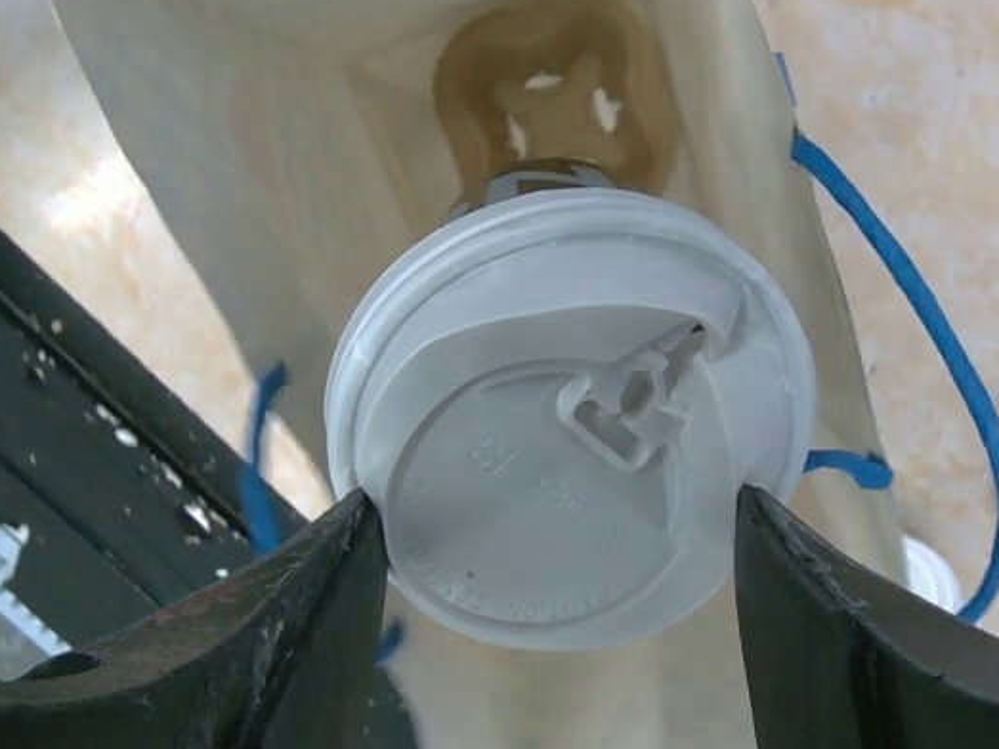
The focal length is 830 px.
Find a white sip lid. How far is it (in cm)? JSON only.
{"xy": [572, 377], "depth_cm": 13.2}
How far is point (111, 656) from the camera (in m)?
0.075
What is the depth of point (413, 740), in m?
0.501
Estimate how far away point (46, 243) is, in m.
0.455
